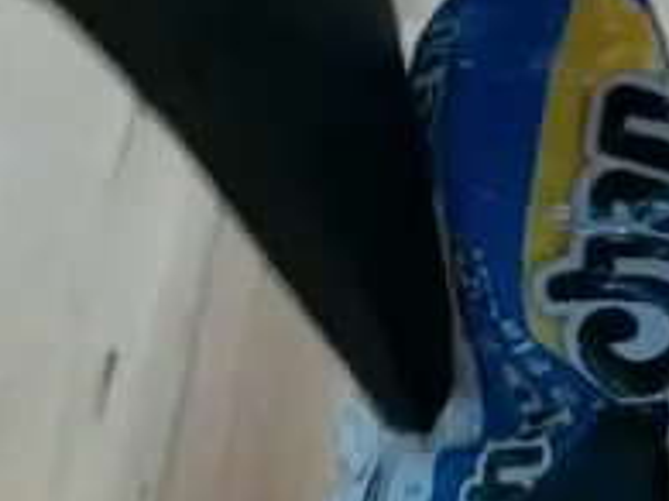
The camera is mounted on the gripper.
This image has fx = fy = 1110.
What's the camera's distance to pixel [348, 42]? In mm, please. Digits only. 121
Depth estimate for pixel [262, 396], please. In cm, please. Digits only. 24.4
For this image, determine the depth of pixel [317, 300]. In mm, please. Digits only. 118
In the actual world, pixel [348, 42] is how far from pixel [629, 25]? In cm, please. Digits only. 3.0
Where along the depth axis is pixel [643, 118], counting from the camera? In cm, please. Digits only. 11.3
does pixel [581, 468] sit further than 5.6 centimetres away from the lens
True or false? True.
